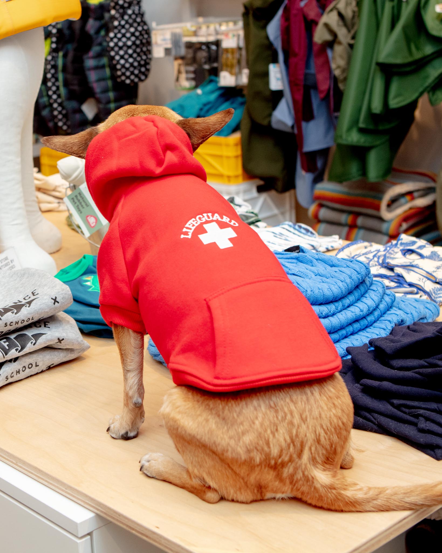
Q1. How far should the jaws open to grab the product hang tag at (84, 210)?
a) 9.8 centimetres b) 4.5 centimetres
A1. b

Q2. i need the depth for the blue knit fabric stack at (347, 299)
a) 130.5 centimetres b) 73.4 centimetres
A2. a

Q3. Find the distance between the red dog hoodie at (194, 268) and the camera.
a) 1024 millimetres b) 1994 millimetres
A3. a

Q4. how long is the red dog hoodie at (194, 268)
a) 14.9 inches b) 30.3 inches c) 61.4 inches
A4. a

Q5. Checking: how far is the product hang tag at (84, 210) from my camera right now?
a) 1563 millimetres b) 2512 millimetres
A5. a

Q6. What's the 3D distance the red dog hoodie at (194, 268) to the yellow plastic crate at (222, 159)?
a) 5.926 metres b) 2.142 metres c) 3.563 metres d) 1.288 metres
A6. d

